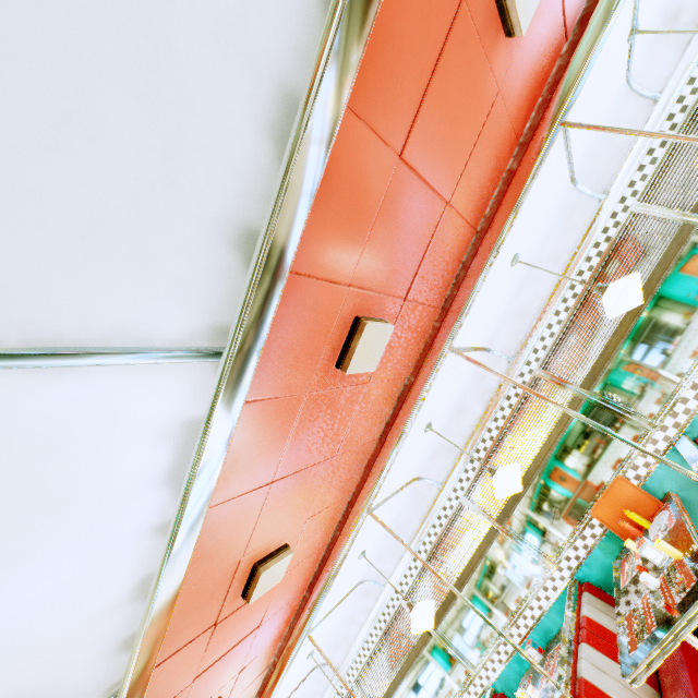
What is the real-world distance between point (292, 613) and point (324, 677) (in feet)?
11.4

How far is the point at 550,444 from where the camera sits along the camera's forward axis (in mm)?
4145

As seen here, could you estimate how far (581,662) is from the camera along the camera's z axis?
2.95m

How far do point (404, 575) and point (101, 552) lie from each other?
511 centimetres

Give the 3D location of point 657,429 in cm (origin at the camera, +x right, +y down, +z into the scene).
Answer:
(318, 83, 360)

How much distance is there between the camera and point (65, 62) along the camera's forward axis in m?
0.68

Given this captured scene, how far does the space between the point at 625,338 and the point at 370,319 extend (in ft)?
10.7

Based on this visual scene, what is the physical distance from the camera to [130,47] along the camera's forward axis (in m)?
0.73

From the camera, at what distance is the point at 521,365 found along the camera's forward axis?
428 cm

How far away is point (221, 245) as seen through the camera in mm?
1095

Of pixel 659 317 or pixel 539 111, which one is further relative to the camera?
pixel 659 317

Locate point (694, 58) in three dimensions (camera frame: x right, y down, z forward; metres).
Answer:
(3.32, -2.79, 3.35)

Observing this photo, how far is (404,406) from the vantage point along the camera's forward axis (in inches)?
123

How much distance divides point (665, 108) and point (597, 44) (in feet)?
6.42

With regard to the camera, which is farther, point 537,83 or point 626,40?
point 626,40

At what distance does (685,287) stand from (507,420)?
7.37 ft

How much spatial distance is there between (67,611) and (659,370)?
4.94 meters

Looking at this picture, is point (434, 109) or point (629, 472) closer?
point (434, 109)

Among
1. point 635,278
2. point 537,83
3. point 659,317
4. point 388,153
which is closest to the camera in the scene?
point 388,153

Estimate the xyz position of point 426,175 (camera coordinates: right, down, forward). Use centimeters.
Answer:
(43, -96, 192)

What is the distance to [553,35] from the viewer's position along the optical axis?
2.25 meters

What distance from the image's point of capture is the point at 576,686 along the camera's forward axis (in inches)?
109

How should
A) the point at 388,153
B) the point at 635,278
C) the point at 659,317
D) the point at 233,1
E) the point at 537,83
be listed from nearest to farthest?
the point at 233,1, the point at 388,153, the point at 537,83, the point at 635,278, the point at 659,317
